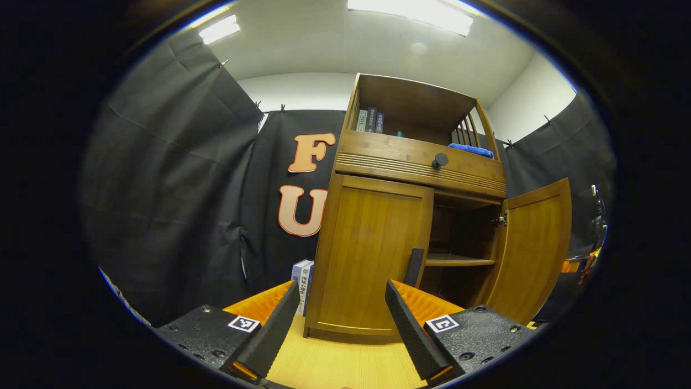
Between point (314, 174) and the folded blue cloth at (471, 150), the greater distance from the camera belongs to point (314, 174).
The distance from the camera to point (425, 179) comes out to 44.3cm.
Seen from the camera, the round black knob at (439, 159) lies at a depth of 41.9cm.
